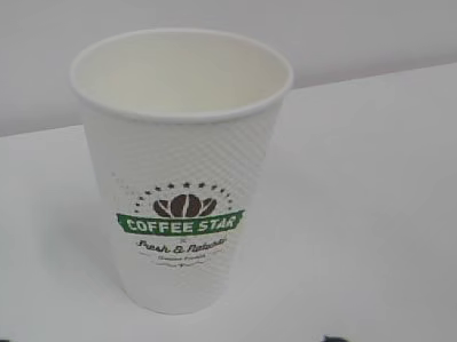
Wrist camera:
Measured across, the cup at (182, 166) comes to 0.080 m.
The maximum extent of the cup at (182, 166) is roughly 0.125 m.
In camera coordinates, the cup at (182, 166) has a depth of 0.223 m.
